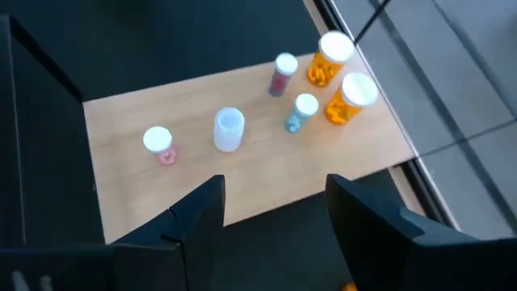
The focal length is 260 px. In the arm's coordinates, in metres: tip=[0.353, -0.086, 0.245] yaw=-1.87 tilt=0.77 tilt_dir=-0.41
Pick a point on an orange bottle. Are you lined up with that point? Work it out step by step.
Orange bottle: pixel (336, 48)
Going straight down, the gripper lands at: (244, 236)
Offset right in the picture ≈ 0.102 m
Offset up in the picture ≈ 0.212 m
Picture right, in the arm's axes = (cos(yaw), sin(yaw)) = (cos(-1.87), sin(-1.87)) = (-0.295, -0.956)
Picture up, in the arm's axes = (-sin(yaw), cos(yaw)) = (0.956, -0.295)
Move = offset right · picture right + offset up · picture up = 0.102 · (-0.295, -0.956) + 0.212 · (0.956, -0.295) = (0.173, -0.160) m
Target = tip + move = (0.353, -0.086) + (0.173, -0.160) = (0.526, -0.246) m
Distance to move = √(0.173² + (-0.160)²) = 0.236 m
Lined up (within 0.02 m)? 0.236 ≥ 0.02, so no
